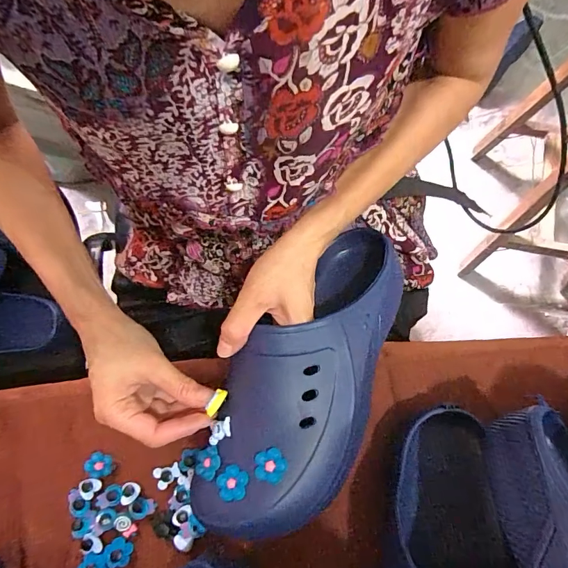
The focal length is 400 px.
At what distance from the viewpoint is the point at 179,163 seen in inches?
12.21

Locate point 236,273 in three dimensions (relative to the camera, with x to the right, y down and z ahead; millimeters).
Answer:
(-53, -9, 463)

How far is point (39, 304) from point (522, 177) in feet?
4.163

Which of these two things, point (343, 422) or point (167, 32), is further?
point (343, 422)

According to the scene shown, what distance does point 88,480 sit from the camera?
0.385 m

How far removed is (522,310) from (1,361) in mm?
1166

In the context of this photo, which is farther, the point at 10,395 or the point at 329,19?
the point at 10,395

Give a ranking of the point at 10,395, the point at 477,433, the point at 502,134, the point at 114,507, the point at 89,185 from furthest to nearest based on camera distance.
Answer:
1. the point at 502,134
2. the point at 89,185
3. the point at 10,395
4. the point at 114,507
5. the point at 477,433

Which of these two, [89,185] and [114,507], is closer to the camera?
[114,507]

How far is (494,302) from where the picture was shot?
1062 mm

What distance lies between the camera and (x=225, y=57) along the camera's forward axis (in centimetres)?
22.8

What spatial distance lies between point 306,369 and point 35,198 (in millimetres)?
278

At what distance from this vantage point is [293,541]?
0.366 meters

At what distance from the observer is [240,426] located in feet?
1.015

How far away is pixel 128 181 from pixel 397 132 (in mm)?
226

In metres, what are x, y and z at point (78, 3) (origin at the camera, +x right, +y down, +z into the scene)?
(-0.097, -0.133, 0.213)

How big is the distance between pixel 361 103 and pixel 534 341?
12.28 inches

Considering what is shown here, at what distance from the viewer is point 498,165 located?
1.234 m

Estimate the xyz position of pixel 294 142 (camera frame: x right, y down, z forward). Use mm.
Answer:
(8, -92, 273)

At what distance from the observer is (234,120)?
10.64 inches

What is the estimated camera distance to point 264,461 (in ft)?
0.952

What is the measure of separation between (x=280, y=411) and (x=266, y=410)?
0.011 metres

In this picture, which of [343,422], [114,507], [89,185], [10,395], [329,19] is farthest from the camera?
[89,185]
